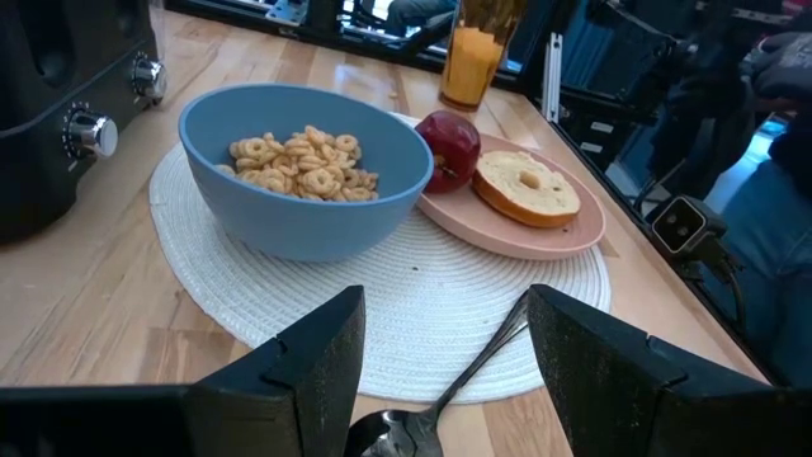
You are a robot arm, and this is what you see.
Q1. Looking at the blue bowl at (297, 229), how wide is it?
A: 0.124 metres
B: 0.074 metres
C: 0.209 metres
A1. A

Q2. In this picture, how far from the camera is the blue bowl at (297, 229)?
A: 1.045 metres
B: 0.216 metres
C: 2.296 metres
D: 0.475 metres
A2. B

Q3. Tell me: the red fruit at (447, 131) or the metal spoon at (390, 433), which is nearer the camera?
A: the red fruit
B: the metal spoon
A3. B

